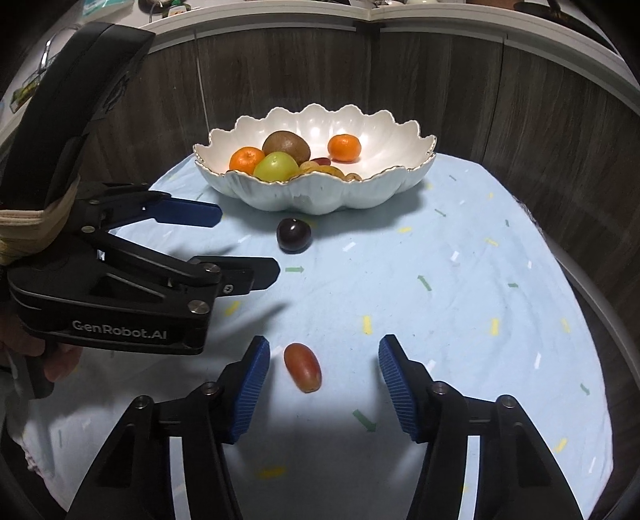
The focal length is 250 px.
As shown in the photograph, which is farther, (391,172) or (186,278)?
(391,172)

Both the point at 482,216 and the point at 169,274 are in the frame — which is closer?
the point at 169,274

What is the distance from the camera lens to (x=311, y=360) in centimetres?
13.0

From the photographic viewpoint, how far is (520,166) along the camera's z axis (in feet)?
0.987

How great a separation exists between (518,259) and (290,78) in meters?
0.581

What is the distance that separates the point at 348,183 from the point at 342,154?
6.05 inches

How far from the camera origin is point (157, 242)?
217 mm

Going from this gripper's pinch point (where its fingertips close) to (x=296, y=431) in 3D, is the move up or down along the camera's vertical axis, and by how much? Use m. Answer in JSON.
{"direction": "down", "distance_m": 0.046}

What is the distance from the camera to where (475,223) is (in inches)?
9.21

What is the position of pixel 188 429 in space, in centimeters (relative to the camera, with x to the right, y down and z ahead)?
(-4.0, 4.5, 5.4)

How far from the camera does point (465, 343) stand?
0.143 meters

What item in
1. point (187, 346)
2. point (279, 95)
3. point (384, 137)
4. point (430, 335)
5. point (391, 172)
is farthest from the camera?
point (279, 95)

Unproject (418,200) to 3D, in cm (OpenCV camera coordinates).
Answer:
(10.9, -8.7, 26.2)

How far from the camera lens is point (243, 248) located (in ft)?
0.690

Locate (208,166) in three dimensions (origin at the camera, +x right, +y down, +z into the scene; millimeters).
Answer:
(-125, -118, 227)

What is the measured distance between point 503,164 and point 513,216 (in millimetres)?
183

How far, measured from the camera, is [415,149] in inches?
10.12

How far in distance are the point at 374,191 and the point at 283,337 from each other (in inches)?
5.15

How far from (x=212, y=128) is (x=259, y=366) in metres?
0.554

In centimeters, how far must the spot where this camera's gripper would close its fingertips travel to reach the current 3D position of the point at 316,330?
2.7

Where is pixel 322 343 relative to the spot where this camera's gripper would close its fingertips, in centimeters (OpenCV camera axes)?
(-0.2, 0.5, 2.0)

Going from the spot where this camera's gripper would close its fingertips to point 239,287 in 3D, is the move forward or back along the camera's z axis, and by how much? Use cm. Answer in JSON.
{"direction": "back", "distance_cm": 1.9}

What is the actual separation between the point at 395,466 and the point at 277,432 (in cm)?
6.6

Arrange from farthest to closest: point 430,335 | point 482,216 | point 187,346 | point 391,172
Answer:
point 482,216 → point 391,172 → point 430,335 → point 187,346

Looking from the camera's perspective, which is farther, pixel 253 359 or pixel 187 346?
pixel 253 359

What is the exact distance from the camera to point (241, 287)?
111 mm

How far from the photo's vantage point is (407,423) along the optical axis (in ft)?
0.236
